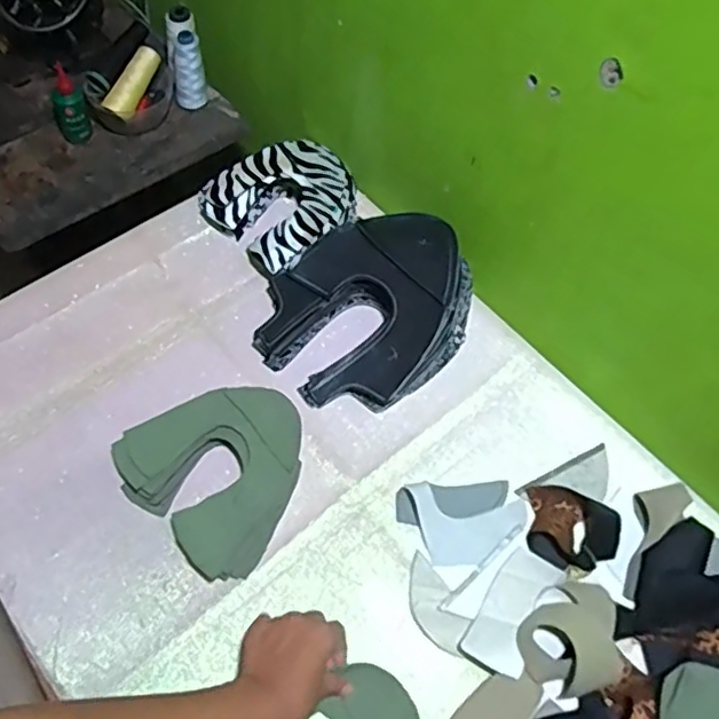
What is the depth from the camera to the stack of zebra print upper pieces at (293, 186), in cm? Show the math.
Edge pixels: (230, 237), (339, 157)
Physical size across the line of sight ≈ 16.9 cm
Size in pixels = √((339 - 230)² + (237 - 157)²) = 135 px
Focal length ≈ 680 px
Depth = focal length × physical size / size in pixels = 680 × 16.9 / 135 = 85.1 cm
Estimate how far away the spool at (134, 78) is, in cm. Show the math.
Edge pixels: (155, 50), (113, 114)
Physical size across the line of sight ≈ 10.8 cm
Size in pixels = √((155 - 113)² + (114 - 50)²) = 77 px
Depth = focal length × physical size / size in pixels = 680 × 10.8 / 77 = 95.4 cm
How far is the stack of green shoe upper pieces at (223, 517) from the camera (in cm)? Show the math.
Edge pixels: (211, 390), (211, 581)
Physical size across the line of sight ≈ 19.2 cm
Size in pixels = 581 - 390 = 191 px
Depth = focal length × physical size / size in pixels = 680 × 19.2 / 191 = 68.4 cm
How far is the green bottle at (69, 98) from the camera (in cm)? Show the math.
Edge pixels: (56, 62), (81, 144)
Physical size across the line of sight ≈ 11.7 cm
Size in pixels = √((81 - 56)² + (144 - 62)²) = 86 px
Depth = focal length × physical size / size in pixels = 680 × 11.7 / 86 = 92.5 cm
